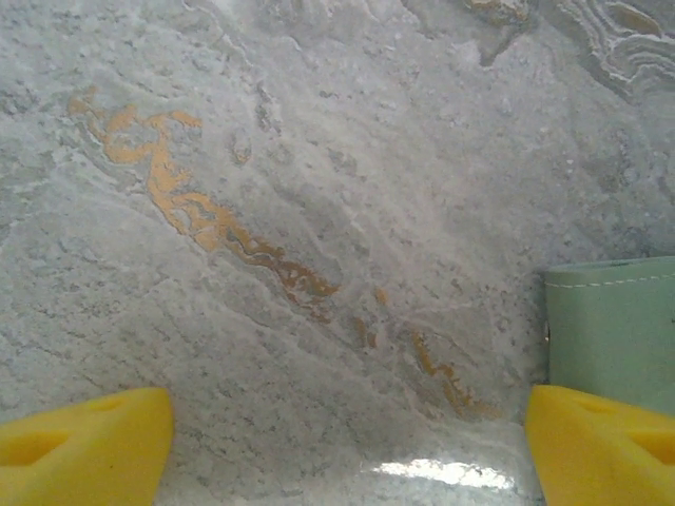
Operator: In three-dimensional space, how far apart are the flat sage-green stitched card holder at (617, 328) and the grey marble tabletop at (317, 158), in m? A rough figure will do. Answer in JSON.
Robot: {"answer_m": 0.08}
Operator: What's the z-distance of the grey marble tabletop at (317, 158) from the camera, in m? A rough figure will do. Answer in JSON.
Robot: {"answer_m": 0.10}
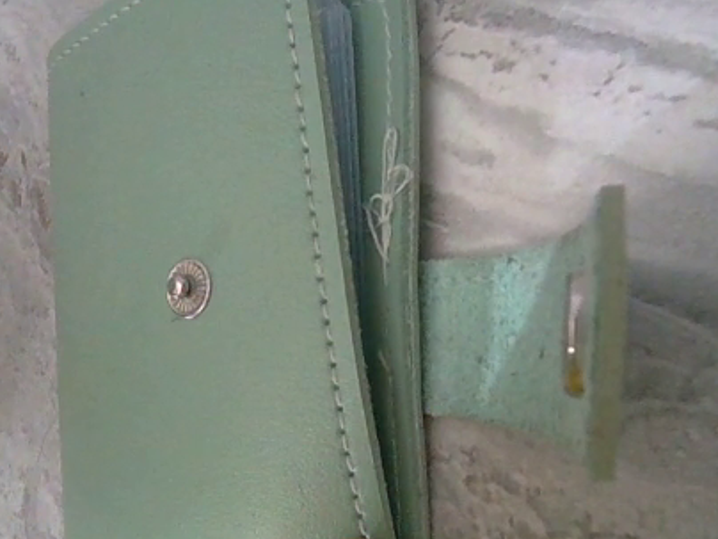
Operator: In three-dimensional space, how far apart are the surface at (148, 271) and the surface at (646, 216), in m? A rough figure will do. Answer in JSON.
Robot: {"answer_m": 0.07}
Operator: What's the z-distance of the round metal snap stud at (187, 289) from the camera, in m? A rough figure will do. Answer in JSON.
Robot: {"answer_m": 0.10}
